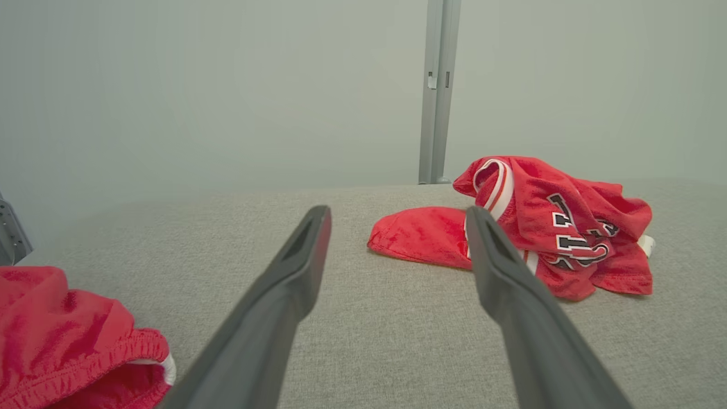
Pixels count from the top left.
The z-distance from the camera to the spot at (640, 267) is 281 millimetres.
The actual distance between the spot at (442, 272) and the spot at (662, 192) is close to 438 millimetres.
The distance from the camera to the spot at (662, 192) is 492 millimetres.
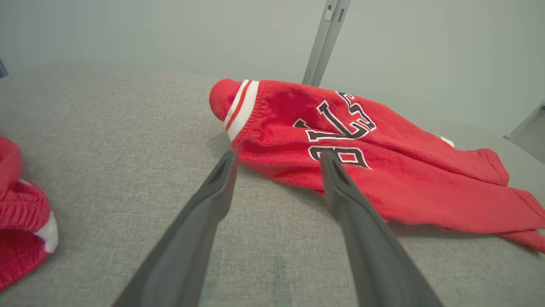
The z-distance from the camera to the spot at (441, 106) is 809 millimetres.
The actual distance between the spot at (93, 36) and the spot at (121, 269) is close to 728 millimetres.
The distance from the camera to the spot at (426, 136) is 288 millimetres.
